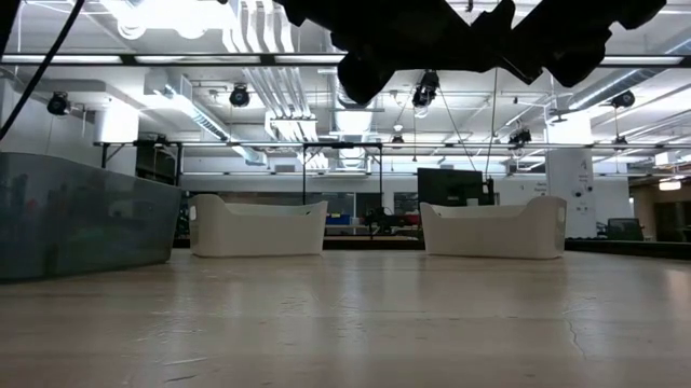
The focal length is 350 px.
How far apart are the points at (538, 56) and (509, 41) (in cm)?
11.8
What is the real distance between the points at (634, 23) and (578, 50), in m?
0.044
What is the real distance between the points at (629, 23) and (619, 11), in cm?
5.3
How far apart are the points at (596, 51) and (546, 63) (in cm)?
6.8
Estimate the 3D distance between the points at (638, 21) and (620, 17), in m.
0.045
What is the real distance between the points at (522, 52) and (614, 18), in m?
0.057
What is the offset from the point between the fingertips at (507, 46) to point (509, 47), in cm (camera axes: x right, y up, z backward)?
0.0, -0.2, 0.2
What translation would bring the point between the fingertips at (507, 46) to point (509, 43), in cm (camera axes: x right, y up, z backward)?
-0.1, 0.0, 0.5
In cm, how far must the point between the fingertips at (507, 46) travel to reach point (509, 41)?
0.5
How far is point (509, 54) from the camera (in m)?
0.254
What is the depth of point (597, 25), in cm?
23.7
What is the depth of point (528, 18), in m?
0.244
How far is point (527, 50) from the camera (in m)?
0.251
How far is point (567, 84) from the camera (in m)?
0.325
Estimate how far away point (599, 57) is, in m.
0.295
